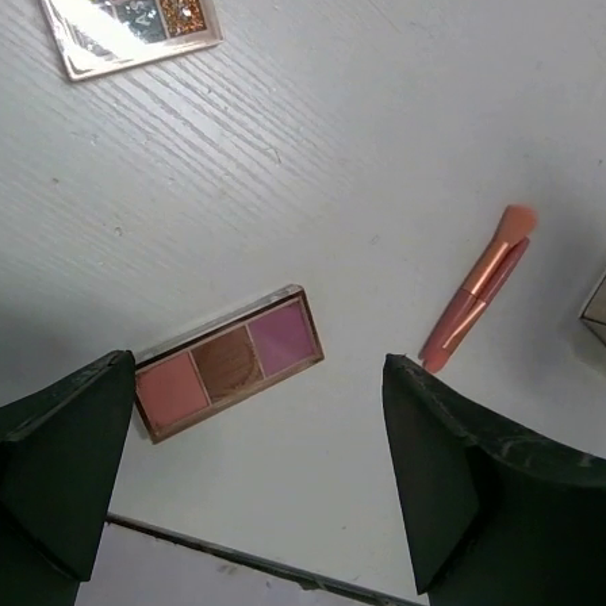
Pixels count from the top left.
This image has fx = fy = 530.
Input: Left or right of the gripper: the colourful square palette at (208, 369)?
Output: Left, that's it.
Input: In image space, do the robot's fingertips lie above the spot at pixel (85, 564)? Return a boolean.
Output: True.
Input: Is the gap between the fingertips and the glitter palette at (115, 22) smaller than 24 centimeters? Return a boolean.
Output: True
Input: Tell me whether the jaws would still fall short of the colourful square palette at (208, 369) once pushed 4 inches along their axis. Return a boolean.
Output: False
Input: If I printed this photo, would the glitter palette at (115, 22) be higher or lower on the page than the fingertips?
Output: The glitter palette at (115, 22) is higher in the photo.
